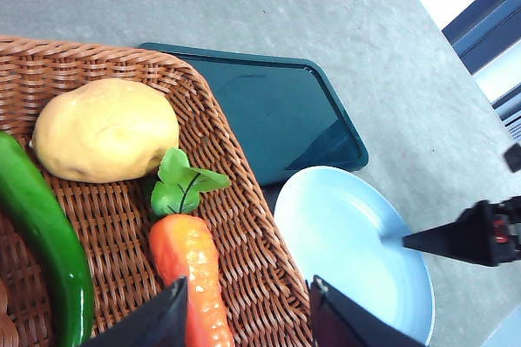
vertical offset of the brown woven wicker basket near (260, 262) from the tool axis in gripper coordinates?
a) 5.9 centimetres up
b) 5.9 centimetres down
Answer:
b
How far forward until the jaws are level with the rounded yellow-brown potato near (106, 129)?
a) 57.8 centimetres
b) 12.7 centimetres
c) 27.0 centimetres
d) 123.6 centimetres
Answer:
b
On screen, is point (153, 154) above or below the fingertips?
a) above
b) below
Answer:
a
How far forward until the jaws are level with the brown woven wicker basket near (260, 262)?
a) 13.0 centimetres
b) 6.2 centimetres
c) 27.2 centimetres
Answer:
a
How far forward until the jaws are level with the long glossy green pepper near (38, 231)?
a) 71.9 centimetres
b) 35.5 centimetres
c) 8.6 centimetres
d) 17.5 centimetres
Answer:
c
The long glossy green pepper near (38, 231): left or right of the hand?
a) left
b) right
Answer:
a
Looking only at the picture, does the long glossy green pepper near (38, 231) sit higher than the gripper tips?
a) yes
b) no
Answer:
a
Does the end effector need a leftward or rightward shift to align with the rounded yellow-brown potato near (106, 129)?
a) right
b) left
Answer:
b
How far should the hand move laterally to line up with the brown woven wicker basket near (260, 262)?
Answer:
0.7 centimetres to the right
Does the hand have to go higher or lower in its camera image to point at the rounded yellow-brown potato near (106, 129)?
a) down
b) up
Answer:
b
